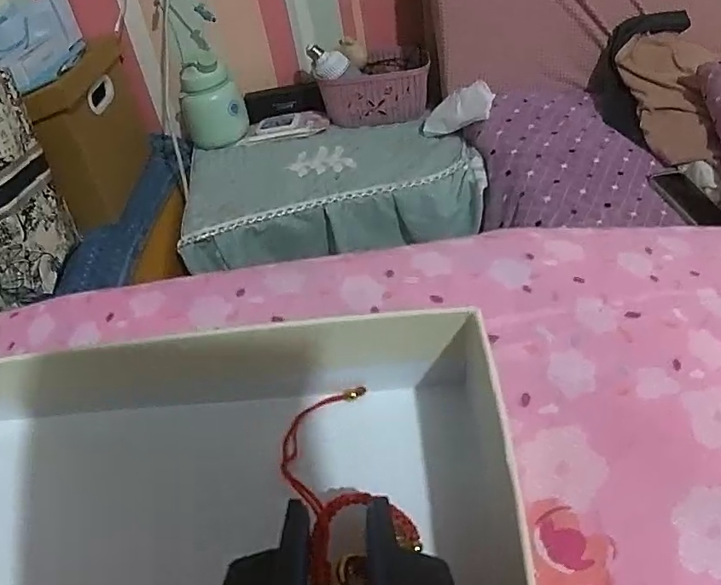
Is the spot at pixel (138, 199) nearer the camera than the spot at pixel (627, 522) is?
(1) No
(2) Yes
(1) No
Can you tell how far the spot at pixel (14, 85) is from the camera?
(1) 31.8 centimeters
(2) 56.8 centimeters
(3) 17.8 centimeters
(2) 56.8 centimeters
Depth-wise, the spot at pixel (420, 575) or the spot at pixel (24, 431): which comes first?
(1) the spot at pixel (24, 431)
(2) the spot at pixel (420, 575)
(2) the spot at pixel (420, 575)
